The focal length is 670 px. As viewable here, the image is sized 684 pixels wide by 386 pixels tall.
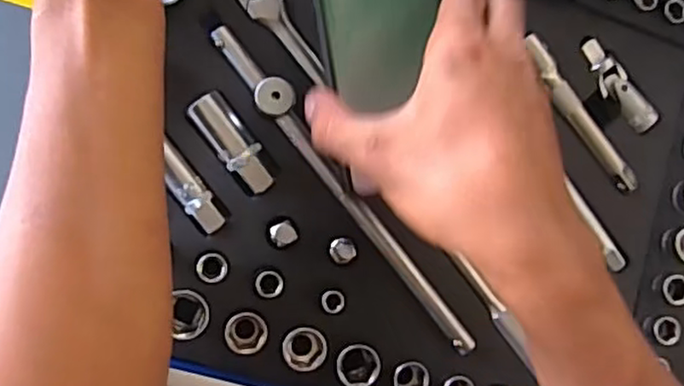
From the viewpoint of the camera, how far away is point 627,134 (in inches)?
17.60

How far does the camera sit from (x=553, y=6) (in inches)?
17.24

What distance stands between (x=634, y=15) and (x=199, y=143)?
0.296 metres

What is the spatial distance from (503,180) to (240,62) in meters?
0.186

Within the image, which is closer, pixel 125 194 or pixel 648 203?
pixel 125 194

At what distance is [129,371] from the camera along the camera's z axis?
29.5cm

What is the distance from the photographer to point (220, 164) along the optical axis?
1.288 ft

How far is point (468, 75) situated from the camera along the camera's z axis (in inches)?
11.59

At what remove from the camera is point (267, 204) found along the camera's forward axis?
15.68 inches

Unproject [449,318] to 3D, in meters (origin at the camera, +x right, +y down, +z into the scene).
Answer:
(0.065, 0.076, 0.410)

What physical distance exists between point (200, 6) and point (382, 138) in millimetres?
157

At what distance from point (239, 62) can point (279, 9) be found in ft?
0.135

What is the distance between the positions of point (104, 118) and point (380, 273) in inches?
7.24

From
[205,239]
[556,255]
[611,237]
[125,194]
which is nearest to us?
[556,255]

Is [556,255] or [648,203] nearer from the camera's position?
[556,255]

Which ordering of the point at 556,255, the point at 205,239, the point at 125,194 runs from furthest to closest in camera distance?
1. the point at 205,239
2. the point at 125,194
3. the point at 556,255

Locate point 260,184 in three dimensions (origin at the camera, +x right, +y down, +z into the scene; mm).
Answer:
(-48, -5, 391)

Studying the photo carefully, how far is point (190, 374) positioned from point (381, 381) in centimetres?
10.9

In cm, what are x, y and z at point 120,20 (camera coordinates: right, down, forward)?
(-10.4, -8.1, 31.6)

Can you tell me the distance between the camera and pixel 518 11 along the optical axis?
0.337m

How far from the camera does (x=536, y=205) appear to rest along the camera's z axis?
0.920 feet

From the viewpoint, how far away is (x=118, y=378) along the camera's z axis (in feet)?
0.954
